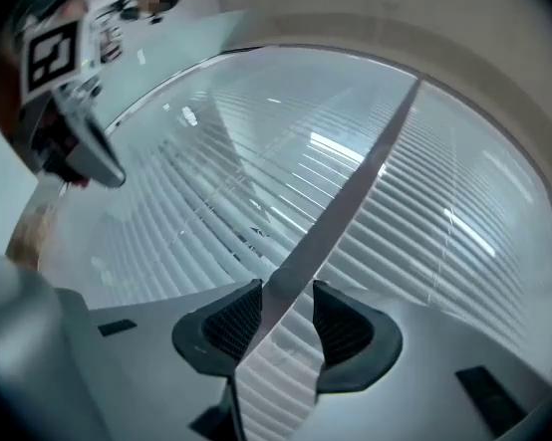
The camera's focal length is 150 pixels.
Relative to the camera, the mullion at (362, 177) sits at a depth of 18.4 centimetres.
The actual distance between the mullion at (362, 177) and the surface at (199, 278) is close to 25.4 centimetres.
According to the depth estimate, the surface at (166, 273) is 18.9 centimetres from the camera.
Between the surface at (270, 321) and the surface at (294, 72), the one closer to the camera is the surface at (270, 321).
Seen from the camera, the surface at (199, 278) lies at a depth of 17.9 centimetres.
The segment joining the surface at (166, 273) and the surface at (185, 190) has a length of 13.7 centimetres.
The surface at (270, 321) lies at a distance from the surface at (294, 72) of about 63.3 centimetres.
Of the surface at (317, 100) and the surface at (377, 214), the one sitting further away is the surface at (317, 100).
